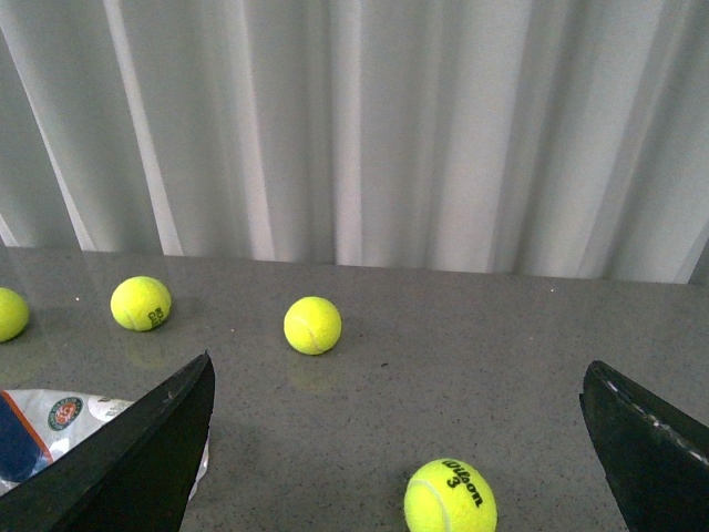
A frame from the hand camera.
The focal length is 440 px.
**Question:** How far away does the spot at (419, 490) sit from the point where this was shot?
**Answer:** 32.3 centimetres

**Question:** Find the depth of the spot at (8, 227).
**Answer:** 75.0 centimetres

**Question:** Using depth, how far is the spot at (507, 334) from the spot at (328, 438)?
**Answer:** 27.9 centimetres

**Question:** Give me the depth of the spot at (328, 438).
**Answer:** 42.6 centimetres

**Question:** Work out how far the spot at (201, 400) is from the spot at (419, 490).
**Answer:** 27.9 centimetres

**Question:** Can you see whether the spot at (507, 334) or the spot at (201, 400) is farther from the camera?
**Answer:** the spot at (507, 334)

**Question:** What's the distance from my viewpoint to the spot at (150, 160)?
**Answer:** 64.9 centimetres

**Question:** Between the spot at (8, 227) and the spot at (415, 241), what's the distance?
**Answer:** 69.7 centimetres

